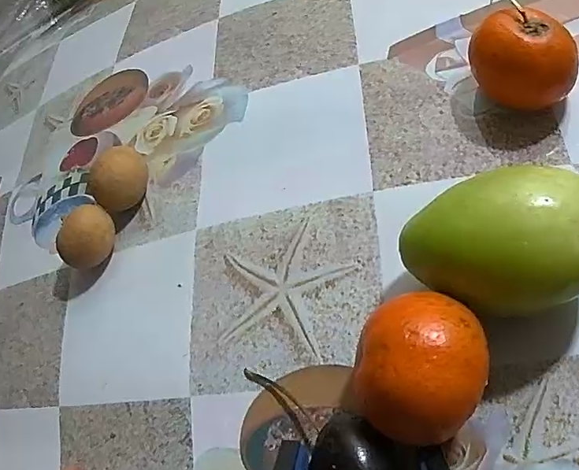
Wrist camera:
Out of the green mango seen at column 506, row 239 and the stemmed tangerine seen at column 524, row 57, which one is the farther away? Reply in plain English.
Of the green mango seen at column 506, row 239 and the stemmed tangerine seen at column 524, row 57, the one with the larger depth is the stemmed tangerine.
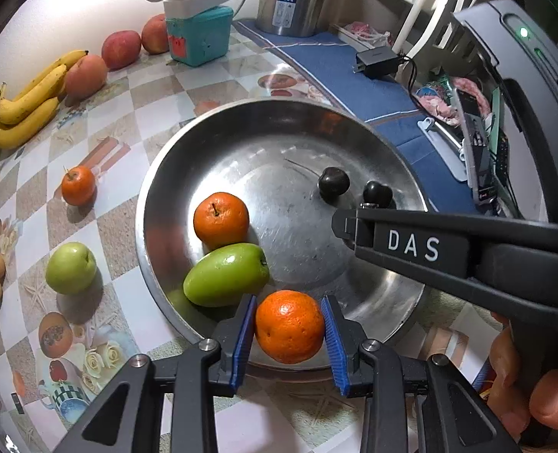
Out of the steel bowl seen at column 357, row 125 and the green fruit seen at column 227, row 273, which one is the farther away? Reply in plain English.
Of the steel bowl seen at column 357, row 125 and the green fruit seen at column 227, row 273, the one with the larger depth is the steel bowl.
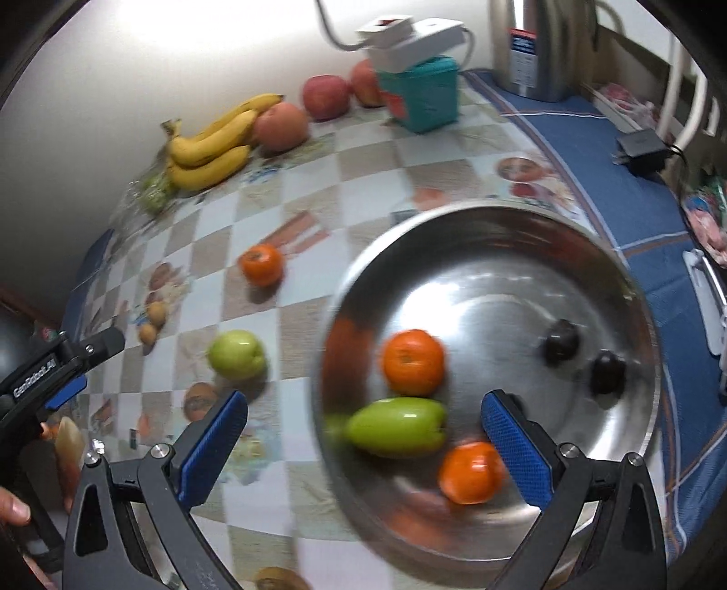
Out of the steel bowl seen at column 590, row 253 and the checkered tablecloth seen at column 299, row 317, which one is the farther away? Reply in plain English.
Of the steel bowl seen at column 590, row 253 and the checkered tablecloth seen at column 299, row 317, the one with the larger depth is the checkered tablecloth.
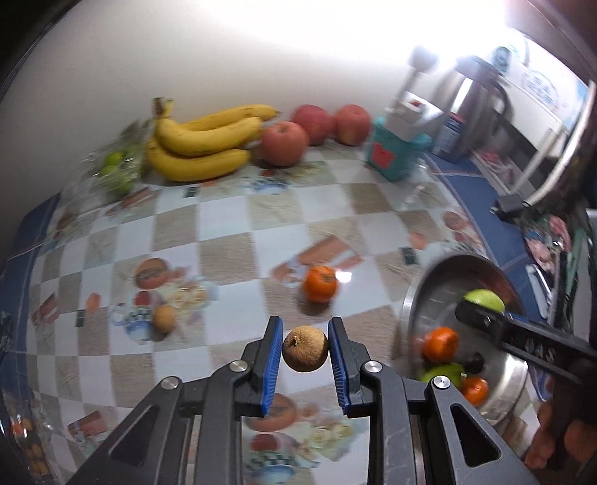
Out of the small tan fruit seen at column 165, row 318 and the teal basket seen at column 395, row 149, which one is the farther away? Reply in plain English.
Of the small tan fruit seen at column 165, row 318 and the teal basket seen at column 395, row 149, the one with the larger depth is the teal basket.
